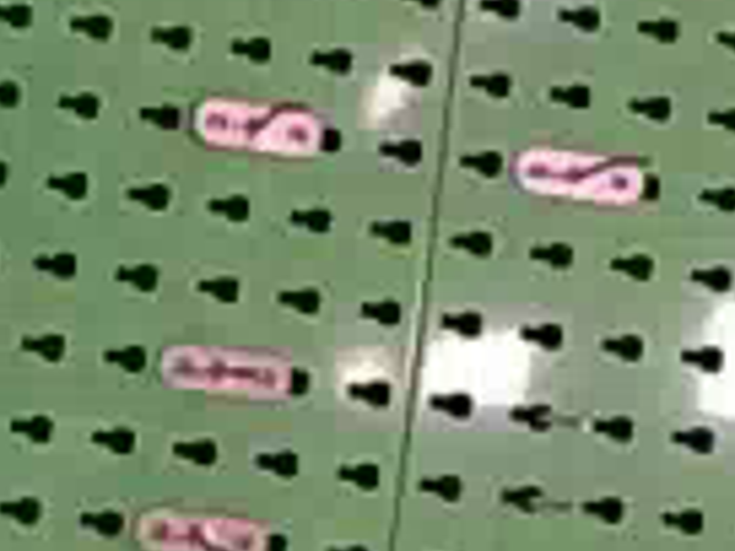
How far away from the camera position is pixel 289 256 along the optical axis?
72.1cm

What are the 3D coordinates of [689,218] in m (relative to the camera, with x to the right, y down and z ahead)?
(0.190, -0.034, 0.780)

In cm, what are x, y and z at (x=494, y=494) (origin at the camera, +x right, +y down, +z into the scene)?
(7.3, 13.3, 73.7)

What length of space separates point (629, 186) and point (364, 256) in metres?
0.169

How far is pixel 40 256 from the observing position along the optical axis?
0.708 meters

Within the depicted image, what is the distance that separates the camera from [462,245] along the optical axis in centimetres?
76.3

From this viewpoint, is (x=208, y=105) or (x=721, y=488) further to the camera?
(x=721, y=488)

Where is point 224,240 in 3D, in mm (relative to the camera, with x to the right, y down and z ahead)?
(-88, -22, 713)

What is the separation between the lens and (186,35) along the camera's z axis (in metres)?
0.743

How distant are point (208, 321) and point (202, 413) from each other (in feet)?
0.183

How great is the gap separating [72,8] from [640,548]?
18.79 inches

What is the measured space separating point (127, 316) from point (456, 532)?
23.8cm

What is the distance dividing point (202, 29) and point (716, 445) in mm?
403

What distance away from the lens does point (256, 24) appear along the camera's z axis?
0.729 meters

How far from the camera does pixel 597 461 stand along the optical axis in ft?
2.471

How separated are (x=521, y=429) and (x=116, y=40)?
34.3 cm

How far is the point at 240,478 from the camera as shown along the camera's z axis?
2.305ft

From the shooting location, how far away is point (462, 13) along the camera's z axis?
2.493ft

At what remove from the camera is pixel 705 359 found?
796 mm
